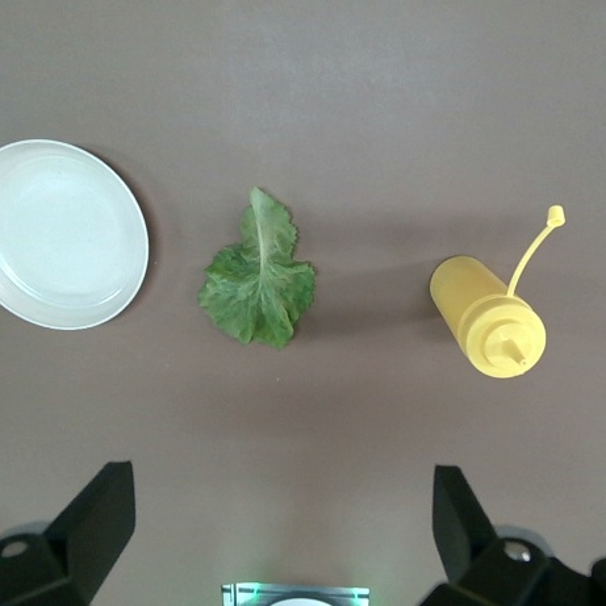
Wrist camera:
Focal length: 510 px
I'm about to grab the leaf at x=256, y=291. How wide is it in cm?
About 11.1 cm

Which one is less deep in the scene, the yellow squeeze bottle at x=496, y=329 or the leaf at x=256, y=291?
The yellow squeeze bottle

